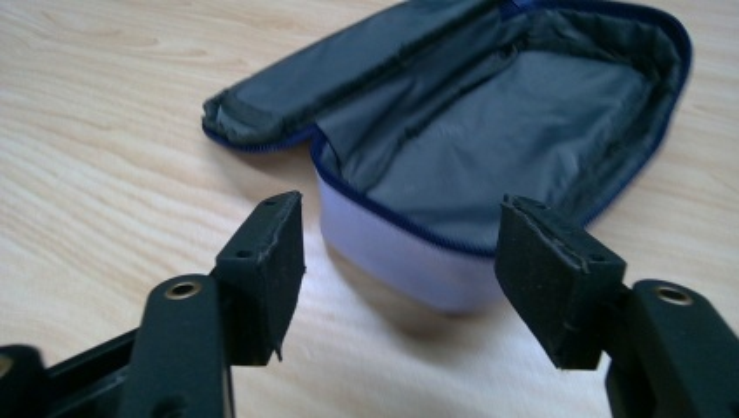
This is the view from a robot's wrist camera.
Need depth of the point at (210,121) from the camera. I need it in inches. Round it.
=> 9 in, roughly.
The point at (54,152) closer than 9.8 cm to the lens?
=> no
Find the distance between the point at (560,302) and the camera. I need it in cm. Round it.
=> I'd estimate 8 cm.
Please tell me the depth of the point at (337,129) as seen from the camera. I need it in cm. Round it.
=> The camera is 21 cm from the point at (337,129).
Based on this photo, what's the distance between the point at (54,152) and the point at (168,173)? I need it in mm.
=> Somewhere around 80 mm.
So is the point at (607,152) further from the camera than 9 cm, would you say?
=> yes
